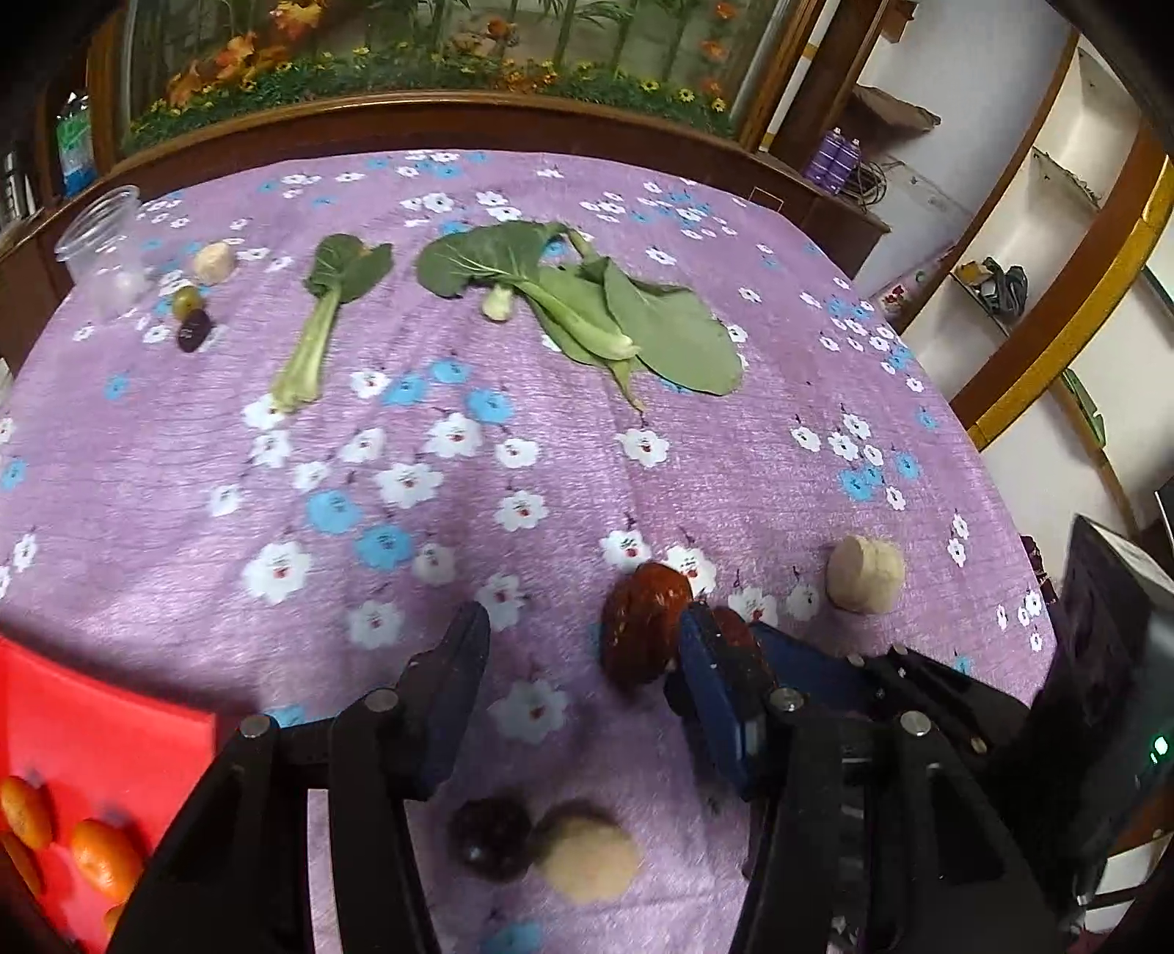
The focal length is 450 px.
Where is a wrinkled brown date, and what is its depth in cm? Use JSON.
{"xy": [642, 610], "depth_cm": 14.8}
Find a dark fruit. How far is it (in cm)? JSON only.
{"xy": [486, 829], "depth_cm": 10.0}
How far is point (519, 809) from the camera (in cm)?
10.9
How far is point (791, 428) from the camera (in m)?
0.255
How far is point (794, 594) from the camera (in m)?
0.190
